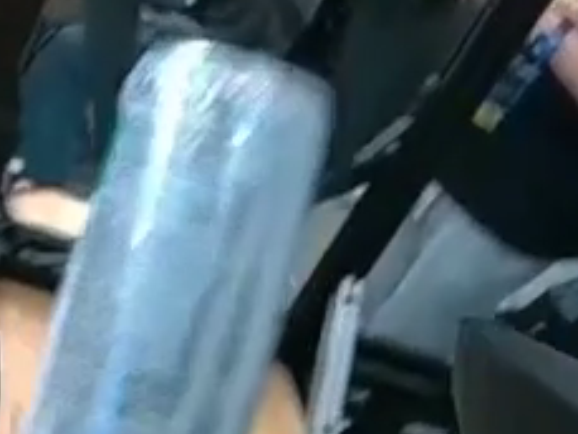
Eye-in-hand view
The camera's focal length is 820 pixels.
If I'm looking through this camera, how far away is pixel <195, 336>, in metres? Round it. Pixel <195, 336> sits about 0.19 m away.
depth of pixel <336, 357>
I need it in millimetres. About 750 mm.
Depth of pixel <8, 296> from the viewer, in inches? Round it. Roughly 26 in from the viewpoint.
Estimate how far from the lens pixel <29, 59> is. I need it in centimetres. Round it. Close to 60 cm.
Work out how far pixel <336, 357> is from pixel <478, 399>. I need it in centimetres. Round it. 65 cm or so.
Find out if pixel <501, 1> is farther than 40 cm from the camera yep
